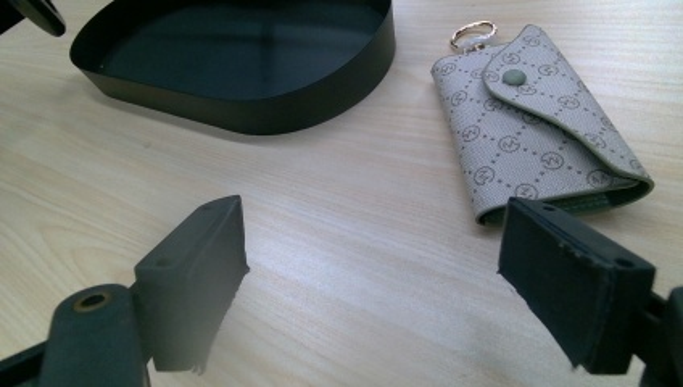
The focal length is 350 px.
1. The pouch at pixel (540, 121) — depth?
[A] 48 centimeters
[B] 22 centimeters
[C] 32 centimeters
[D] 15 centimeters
D
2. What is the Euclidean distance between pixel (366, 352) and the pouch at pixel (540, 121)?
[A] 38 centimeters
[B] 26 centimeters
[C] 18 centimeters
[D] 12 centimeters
D
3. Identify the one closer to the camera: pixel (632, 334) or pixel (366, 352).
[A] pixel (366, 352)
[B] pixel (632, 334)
B
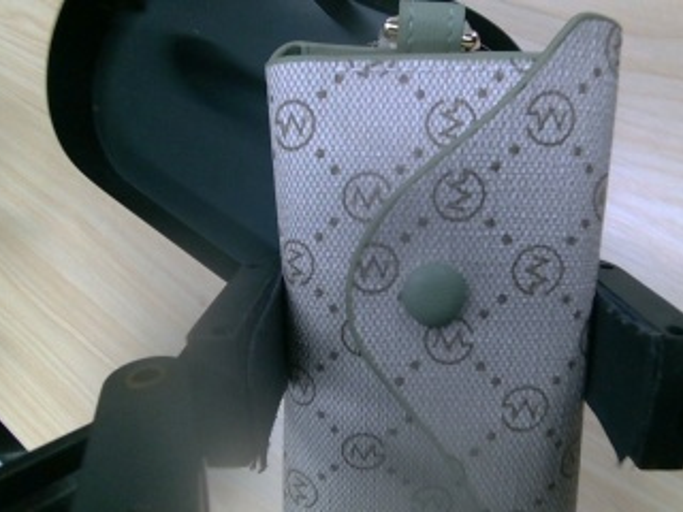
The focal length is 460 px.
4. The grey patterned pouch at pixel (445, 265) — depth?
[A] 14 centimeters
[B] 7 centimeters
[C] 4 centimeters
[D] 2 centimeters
B
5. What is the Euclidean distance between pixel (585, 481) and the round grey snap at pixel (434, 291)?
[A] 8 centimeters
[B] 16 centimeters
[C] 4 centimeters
B
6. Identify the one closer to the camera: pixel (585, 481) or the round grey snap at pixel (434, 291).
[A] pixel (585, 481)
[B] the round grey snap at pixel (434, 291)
B
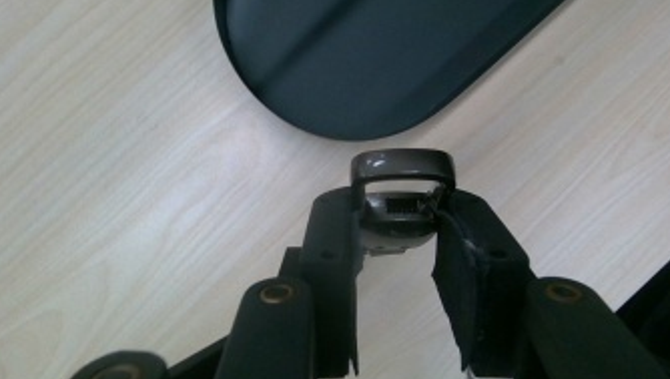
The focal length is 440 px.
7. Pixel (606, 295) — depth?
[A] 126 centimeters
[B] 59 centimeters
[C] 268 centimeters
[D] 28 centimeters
D
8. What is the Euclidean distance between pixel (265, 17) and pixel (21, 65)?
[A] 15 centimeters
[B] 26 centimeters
A
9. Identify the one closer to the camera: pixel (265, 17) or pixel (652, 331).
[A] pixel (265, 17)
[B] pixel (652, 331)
A
